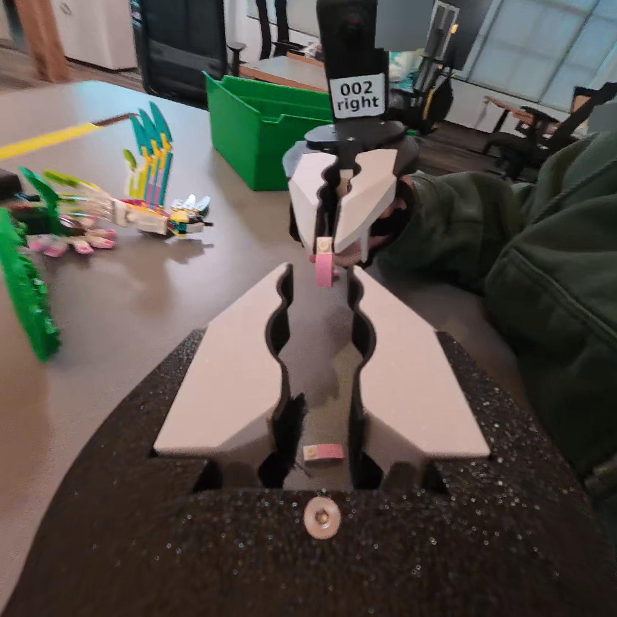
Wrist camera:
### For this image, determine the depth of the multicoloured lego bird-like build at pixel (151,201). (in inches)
11.5

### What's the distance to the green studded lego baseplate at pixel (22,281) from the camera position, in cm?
16.7

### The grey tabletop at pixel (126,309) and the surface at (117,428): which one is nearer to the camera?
surface at (117,428)

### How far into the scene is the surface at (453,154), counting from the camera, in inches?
159.4

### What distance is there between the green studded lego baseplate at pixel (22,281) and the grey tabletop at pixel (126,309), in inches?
3.0

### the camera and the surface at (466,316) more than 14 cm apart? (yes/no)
yes

